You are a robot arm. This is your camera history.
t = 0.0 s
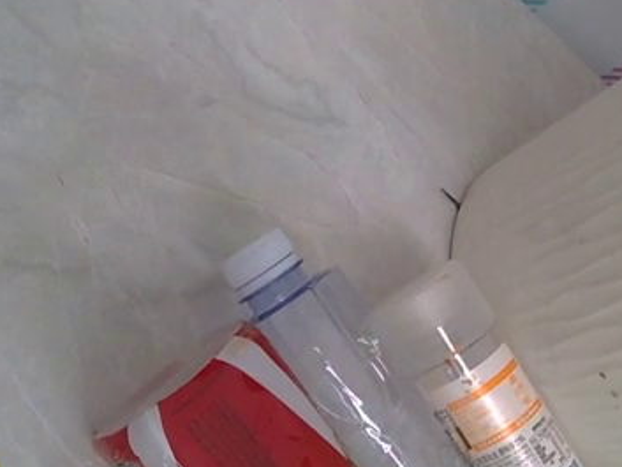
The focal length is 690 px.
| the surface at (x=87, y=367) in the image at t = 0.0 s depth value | 276 mm |
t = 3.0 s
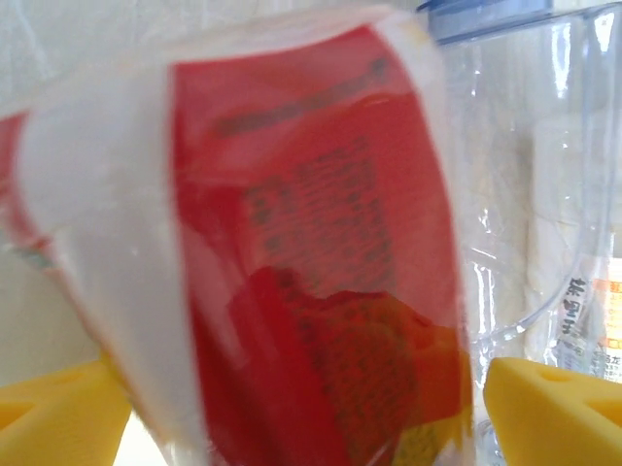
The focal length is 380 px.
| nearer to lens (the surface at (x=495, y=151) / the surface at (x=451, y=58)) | the surface at (x=451, y=58) |
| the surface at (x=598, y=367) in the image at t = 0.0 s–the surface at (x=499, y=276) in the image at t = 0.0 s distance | 70 mm |
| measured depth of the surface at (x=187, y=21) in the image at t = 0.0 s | 362 mm |
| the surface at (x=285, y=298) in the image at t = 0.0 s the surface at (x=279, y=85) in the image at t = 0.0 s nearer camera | the surface at (x=285, y=298) in the image at t = 0.0 s |
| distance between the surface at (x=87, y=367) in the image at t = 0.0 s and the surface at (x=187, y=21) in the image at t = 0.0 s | 185 mm |
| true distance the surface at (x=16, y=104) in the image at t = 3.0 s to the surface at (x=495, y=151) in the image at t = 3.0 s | 151 mm |
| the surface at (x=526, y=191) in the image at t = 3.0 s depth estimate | 161 mm |
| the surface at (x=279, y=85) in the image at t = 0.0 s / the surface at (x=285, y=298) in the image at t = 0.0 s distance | 143 mm |
